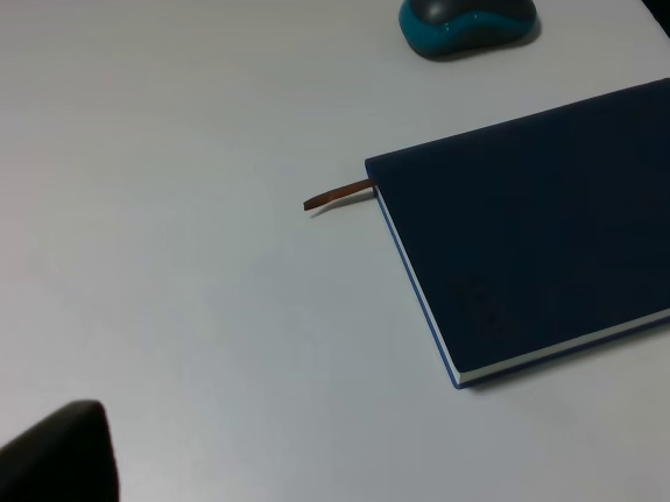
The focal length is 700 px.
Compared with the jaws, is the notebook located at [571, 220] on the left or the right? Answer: Right
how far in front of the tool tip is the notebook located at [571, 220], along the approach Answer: 281 millimeters
